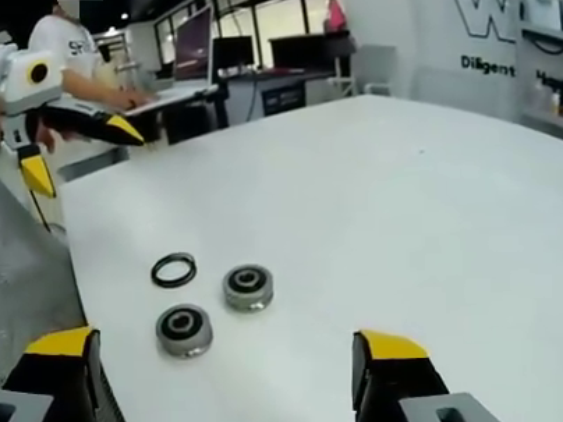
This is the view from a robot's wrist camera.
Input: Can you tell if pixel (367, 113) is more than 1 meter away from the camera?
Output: nope
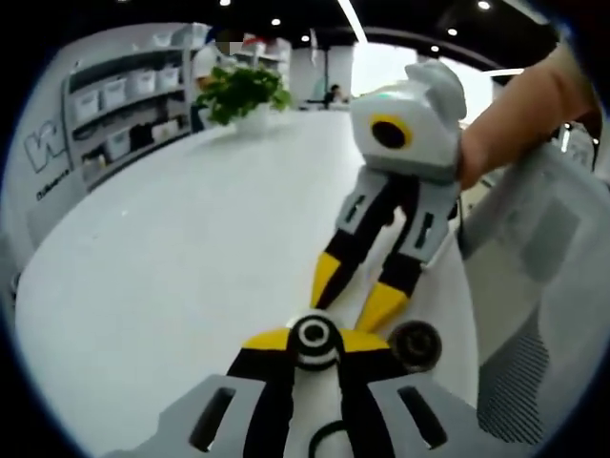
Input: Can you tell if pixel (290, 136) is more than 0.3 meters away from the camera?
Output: yep
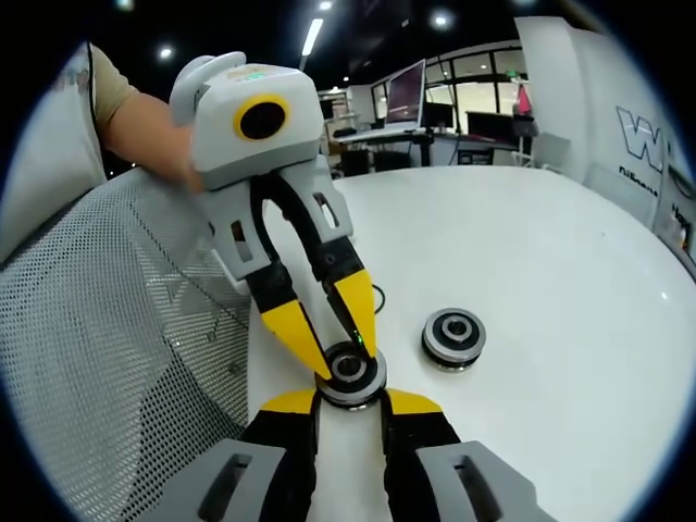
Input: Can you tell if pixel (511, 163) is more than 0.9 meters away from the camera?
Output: yep
